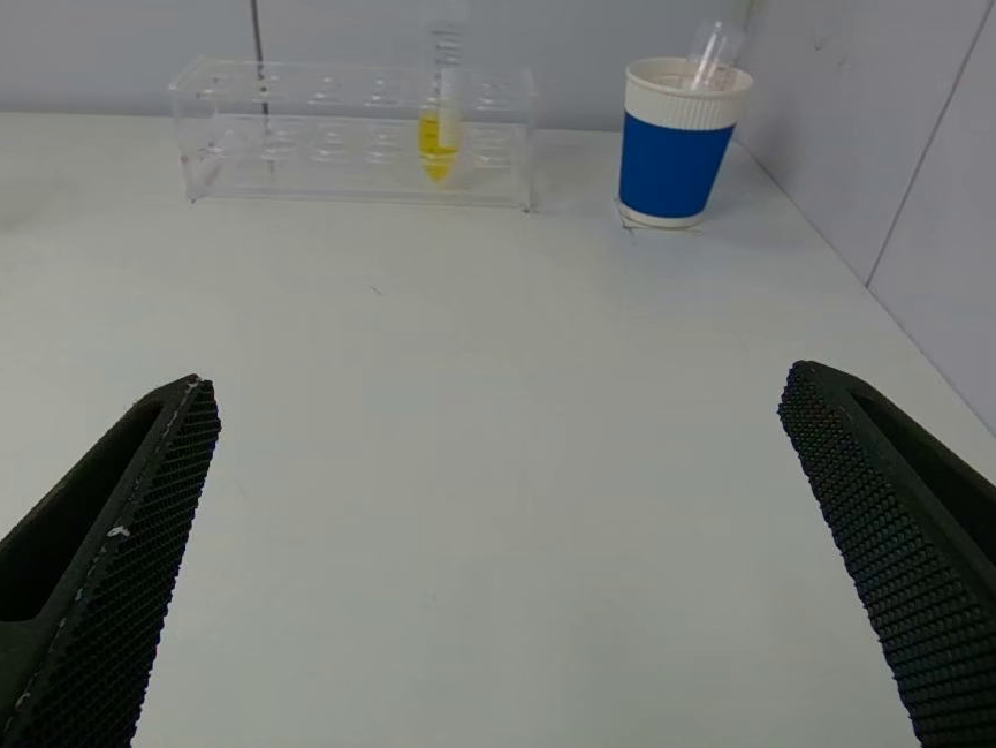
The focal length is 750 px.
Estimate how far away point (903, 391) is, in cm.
37.0
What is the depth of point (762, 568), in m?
0.28
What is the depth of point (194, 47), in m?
0.63
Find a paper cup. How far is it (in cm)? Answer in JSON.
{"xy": [679, 121], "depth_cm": 45.0}
